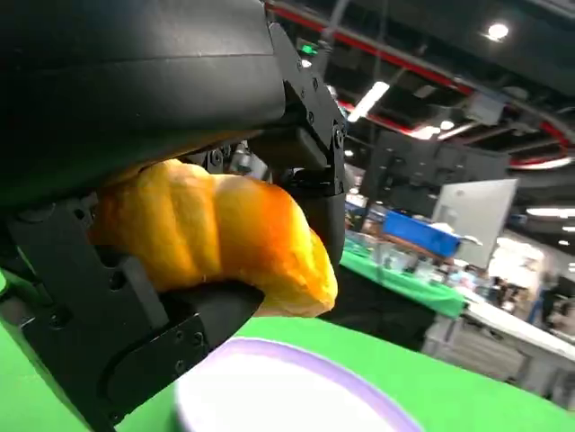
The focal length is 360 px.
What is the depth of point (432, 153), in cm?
246.9
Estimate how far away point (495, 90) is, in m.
4.746
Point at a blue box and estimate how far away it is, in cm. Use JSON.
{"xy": [442, 243], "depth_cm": 114.2}
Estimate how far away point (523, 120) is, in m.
5.119
